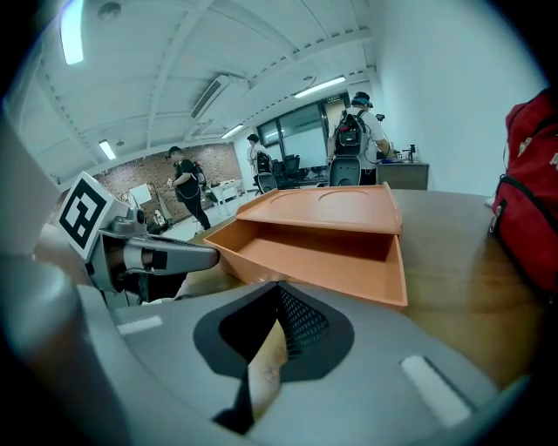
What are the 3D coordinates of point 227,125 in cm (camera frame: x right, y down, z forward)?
(-180.4, -332.5, 385.7)

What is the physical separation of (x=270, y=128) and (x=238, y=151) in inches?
66.90

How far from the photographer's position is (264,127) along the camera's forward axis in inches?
165.94

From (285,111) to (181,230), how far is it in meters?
4.676

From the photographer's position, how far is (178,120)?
2.473 meters

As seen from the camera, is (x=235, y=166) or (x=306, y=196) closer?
(x=306, y=196)

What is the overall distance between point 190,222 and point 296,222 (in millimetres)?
4218

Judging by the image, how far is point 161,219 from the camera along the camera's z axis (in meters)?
3.141

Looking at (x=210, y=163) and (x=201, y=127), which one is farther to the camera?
(x=210, y=163)

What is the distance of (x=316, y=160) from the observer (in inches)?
151.24

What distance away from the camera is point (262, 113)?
366.7 cm

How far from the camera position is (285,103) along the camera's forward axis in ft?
10.533

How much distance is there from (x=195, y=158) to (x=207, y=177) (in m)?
0.799

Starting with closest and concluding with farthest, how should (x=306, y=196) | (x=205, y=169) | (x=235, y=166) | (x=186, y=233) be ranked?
(x=306, y=196)
(x=186, y=233)
(x=205, y=169)
(x=235, y=166)

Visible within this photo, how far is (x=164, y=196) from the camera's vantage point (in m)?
3.437

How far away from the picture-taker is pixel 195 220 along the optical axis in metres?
3.515

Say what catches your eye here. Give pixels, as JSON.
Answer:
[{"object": "drawer", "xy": [323, 261]}]

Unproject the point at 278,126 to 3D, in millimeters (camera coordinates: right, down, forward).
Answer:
(-37, -3166, 3932)
